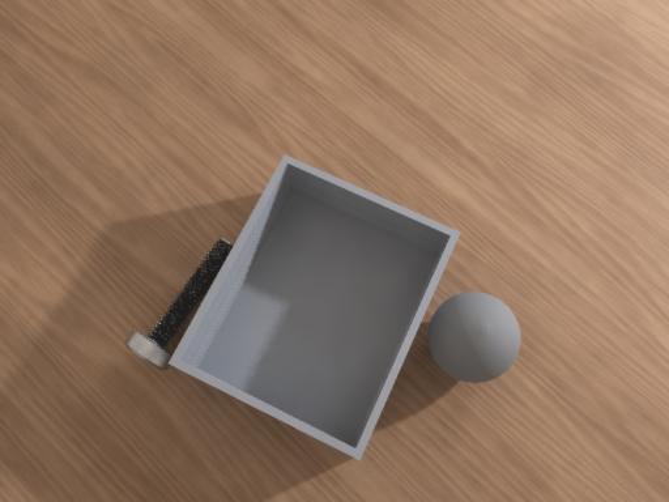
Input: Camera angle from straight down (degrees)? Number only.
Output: 17
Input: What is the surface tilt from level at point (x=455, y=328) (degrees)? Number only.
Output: 35
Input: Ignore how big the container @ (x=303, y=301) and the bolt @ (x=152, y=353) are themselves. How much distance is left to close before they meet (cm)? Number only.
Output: 0.4
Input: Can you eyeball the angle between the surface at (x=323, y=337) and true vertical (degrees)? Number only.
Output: 90
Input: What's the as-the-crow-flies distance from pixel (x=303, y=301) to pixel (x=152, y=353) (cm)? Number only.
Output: 7.2
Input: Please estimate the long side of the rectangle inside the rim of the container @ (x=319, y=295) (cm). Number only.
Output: 9.7
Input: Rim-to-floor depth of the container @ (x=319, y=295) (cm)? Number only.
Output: 3.4
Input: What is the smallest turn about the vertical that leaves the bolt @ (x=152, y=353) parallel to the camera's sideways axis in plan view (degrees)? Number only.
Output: 57
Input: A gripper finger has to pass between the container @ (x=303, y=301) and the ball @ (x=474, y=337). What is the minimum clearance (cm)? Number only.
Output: 0.5
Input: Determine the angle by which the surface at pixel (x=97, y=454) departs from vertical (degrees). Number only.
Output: 90
